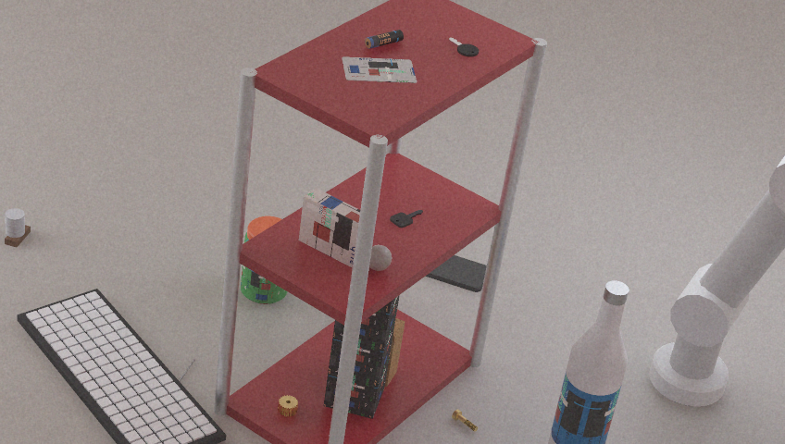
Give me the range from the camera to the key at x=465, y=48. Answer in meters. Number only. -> 1.98
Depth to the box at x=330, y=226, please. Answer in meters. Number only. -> 2.02
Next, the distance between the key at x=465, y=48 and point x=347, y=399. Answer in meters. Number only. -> 0.47
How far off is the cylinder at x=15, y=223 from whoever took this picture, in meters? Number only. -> 2.42
